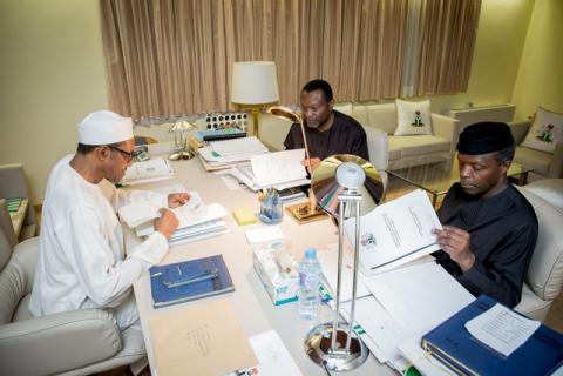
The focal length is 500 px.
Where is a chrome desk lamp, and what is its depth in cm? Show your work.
Pixel: (343, 203)
Opposite edges: (336, 370), (347, 154)
Apparent span = sqrt((347 - 336)^2 + (370 - 154)^2) = 216 px
Actual span: about 45.3 cm
Distance from the camera = focal length * actual span / apparent span = 500 * 45.3 / 216 = 104.9 cm
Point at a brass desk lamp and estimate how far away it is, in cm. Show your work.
Pixel: (310, 206)
Opposite edges: (286, 107), (310, 221)
Apparent span = sqrt((310 - 286)^2 + (221 - 107)^2) = 116 px
Actual span: about 38.1 cm
Distance from the camera = focal length * actual span / apparent span = 500 * 38.1 / 116 = 164.2 cm
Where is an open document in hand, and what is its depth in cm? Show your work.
Pixel: (187, 217)
Opposite edges: (120, 216), (224, 221)
Apparent span = sqrt((224 - 120)^2 + (221 - 216)^2) = 104 px
Actual span: about 32.1 cm
Distance from the camera = focal length * actual span / apparent span = 500 * 32.1 / 104 = 154.3 cm
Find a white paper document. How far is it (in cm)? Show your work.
Pixel: (419, 295)
Opposite edges: (366, 286), (472, 301)
Apparent span = sqrt((472 - 366)^2 + (301 - 286)^2) = 107 px
Actual span: about 26.0 cm
Distance from the camera = focal length * actual span / apparent span = 500 * 26.0 / 107 = 121.5 cm
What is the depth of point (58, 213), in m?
1.32
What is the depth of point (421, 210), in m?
1.32
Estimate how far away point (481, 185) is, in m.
1.39
